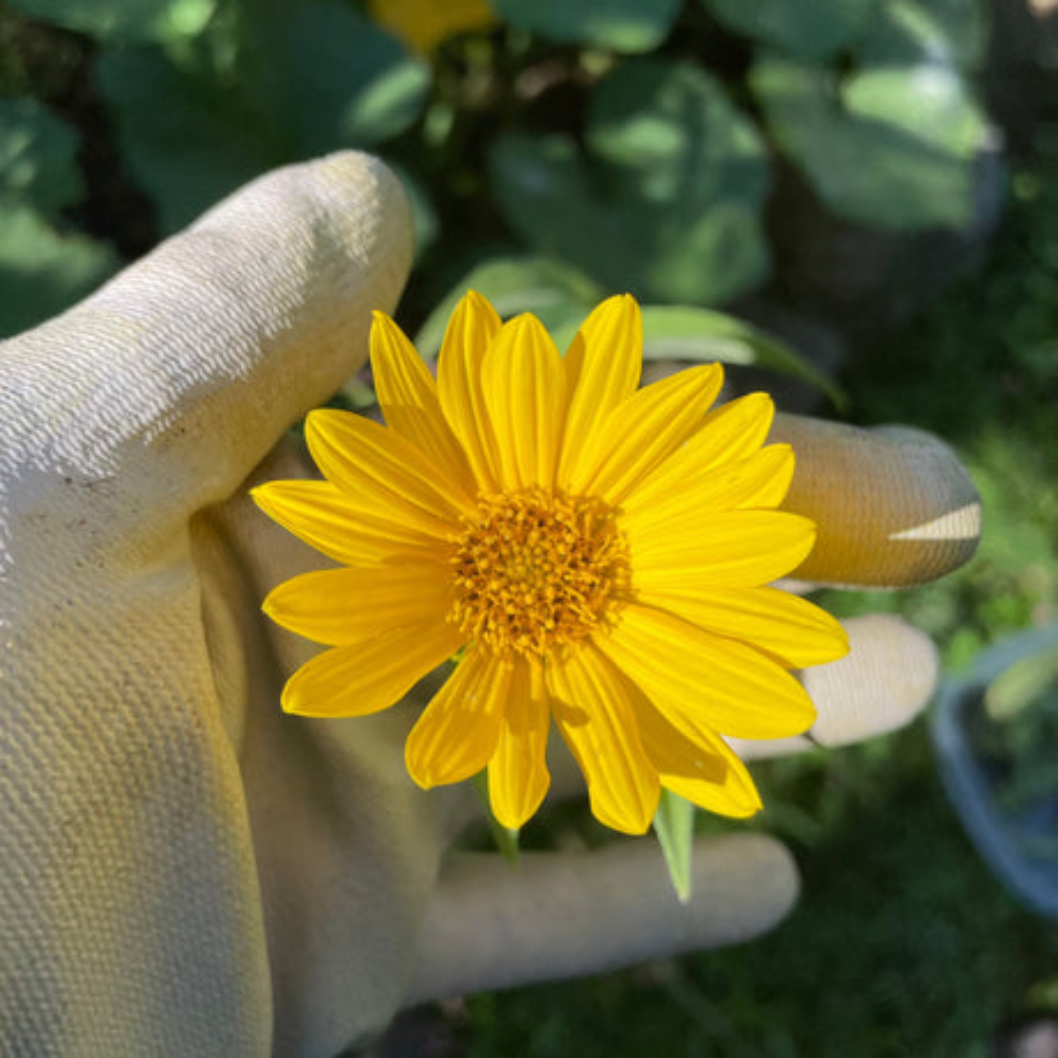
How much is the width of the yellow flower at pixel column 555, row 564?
75 mm

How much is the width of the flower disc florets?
26 mm

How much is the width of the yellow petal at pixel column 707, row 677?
13 mm

